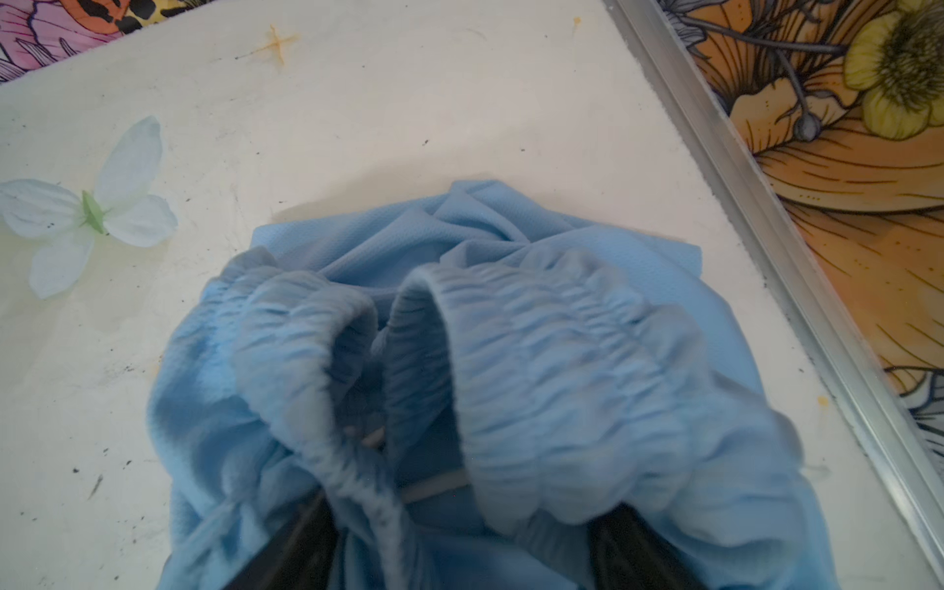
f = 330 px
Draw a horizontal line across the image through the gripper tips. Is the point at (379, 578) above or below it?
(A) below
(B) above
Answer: (A) below
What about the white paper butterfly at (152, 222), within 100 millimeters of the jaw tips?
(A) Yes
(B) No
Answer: (B) No
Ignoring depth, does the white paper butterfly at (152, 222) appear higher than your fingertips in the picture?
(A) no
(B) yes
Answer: (B) yes
